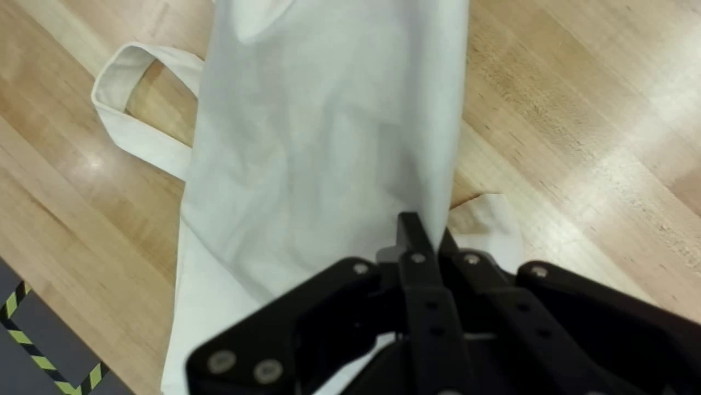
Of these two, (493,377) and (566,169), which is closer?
(493,377)

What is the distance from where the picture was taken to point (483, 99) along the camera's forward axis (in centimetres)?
25.7

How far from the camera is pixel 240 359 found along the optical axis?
84 mm

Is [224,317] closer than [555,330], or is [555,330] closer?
[555,330]

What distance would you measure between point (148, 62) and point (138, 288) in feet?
0.570

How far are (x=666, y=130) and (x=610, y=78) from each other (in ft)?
0.151

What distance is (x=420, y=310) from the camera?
94 mm

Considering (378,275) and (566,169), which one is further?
(566,169)

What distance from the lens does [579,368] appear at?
7.4cm

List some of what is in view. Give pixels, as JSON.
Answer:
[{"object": "bag", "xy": [307, 142]}]

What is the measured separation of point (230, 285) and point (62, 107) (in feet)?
0.618

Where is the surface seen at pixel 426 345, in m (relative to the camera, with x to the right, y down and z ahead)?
(0.015, 0.030, 0.082)

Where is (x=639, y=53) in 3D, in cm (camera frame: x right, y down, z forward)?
(17.2, -8.6, 23.9)

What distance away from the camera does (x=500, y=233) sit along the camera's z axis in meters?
0.264

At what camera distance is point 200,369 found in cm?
7.9

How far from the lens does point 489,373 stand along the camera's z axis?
0.084 meters

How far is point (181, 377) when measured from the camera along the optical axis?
7.7 cm

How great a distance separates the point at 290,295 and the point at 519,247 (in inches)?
8.07
